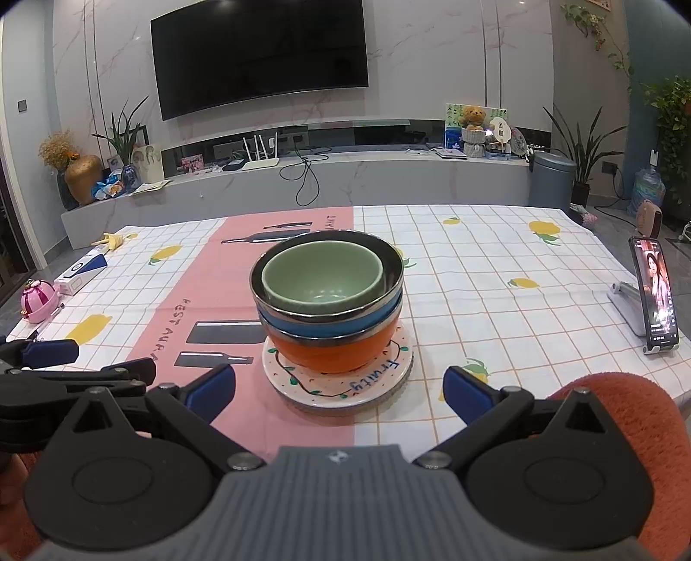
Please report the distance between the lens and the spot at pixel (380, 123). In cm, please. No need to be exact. 154 cm from the camera.
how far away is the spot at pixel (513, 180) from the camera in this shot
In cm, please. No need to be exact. 138 cm or so.
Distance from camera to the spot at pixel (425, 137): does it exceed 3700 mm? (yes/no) No.
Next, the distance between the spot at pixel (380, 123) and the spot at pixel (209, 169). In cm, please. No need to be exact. Looks like 99 cm.
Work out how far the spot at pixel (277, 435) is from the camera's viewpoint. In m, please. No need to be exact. About 0.24 m from the camera.
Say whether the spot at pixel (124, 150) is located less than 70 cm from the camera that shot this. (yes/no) No.
